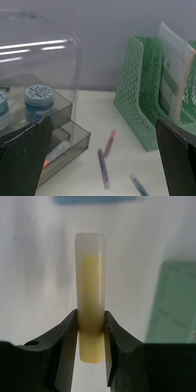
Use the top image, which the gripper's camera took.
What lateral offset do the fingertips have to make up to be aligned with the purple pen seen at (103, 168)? left by 0.5 in
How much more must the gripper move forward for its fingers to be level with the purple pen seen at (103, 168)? 3.9 in
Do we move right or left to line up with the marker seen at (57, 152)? left
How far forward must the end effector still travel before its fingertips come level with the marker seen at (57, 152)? 4.1 in
